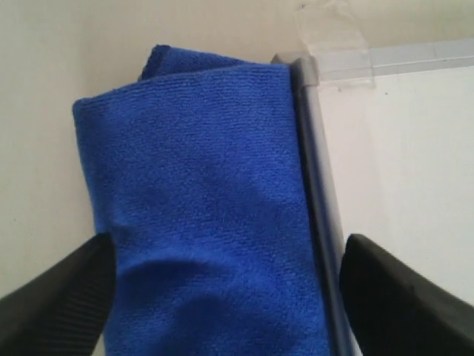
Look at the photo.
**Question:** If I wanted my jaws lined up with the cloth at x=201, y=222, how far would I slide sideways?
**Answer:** Left: 1.1 cm.

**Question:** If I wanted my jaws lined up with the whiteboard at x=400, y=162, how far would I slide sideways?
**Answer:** Right: 7.4 cm.

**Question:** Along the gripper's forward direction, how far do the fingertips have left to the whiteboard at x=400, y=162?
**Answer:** 5.0 cm.

